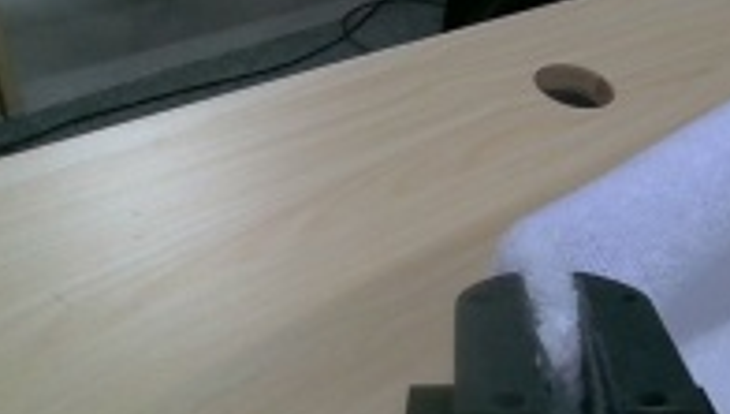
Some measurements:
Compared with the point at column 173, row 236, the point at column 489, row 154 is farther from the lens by 65 mm.
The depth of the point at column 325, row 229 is 367 mm.
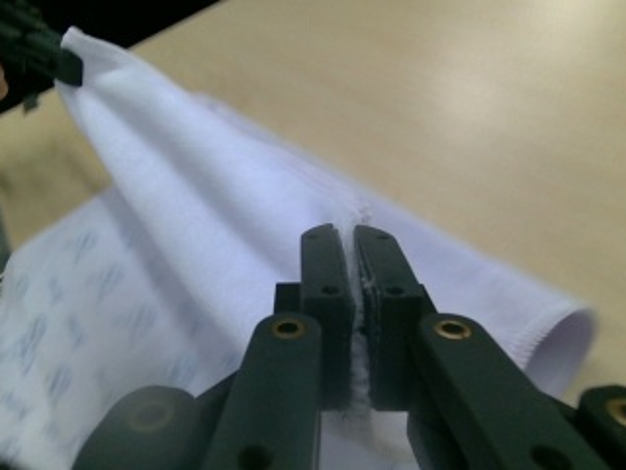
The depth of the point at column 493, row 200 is 285 mm.
